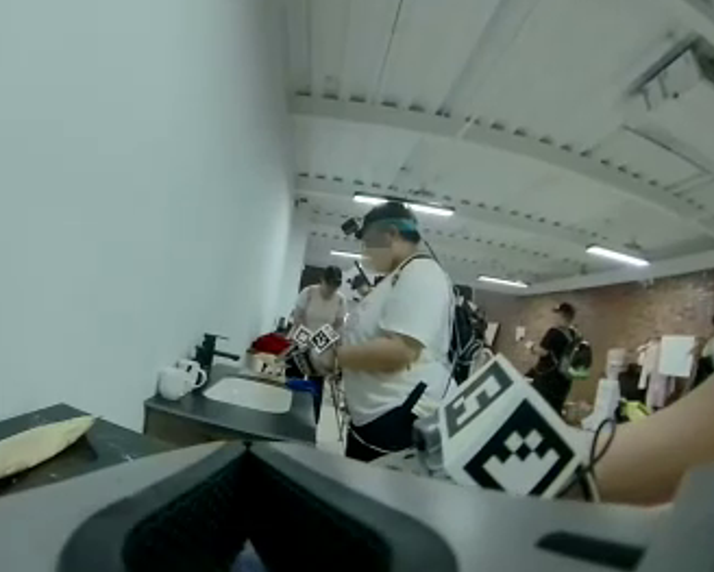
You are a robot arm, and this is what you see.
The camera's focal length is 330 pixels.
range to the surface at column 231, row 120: 1082 mm
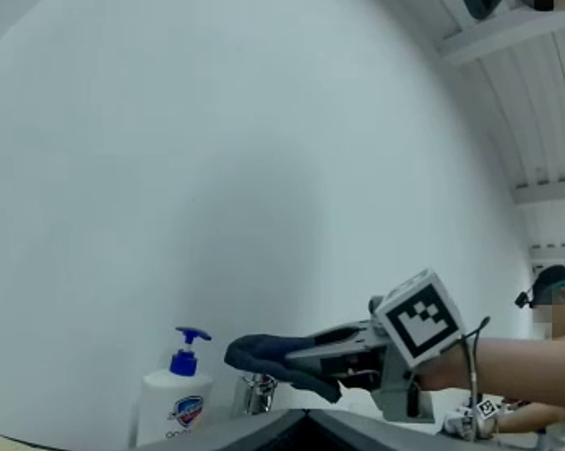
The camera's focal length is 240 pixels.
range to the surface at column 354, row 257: 511 mm
